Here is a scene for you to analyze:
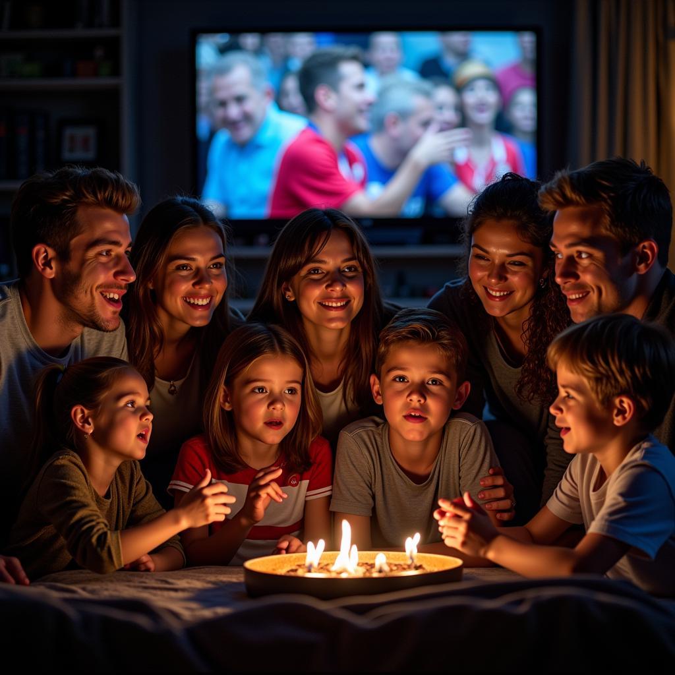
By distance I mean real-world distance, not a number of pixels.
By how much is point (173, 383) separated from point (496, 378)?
1.01m

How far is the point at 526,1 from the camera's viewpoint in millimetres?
5363

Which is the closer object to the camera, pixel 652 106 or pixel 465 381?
pixel 465 381

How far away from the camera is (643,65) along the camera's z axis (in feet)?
16.8

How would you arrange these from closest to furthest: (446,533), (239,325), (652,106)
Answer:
1. (446,533)
2. (239,325)
3. (652,106)

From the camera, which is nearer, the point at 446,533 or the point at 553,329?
the point at 446,533

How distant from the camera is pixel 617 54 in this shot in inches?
202

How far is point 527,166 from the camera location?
5.19 metres

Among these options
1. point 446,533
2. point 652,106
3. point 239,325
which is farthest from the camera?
point 652,106

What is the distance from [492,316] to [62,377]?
129 cm

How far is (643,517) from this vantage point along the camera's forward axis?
169cm

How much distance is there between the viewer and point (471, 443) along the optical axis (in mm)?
2418

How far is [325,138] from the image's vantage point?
16.9 feet

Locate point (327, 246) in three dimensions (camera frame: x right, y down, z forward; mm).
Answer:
(-29, -276, 2697)

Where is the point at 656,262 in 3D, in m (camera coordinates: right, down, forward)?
(0.80, -0.19, 2.24)

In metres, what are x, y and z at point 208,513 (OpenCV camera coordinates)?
(-0.26, 0.36, 1.80)

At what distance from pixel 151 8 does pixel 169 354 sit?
11.1ft

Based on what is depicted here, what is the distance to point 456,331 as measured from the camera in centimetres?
248

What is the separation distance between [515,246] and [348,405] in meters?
0.69

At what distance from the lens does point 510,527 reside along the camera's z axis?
95.1 inches

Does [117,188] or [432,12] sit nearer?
[117,188]

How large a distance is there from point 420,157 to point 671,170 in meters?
1.43

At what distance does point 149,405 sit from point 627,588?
1665 millimetres
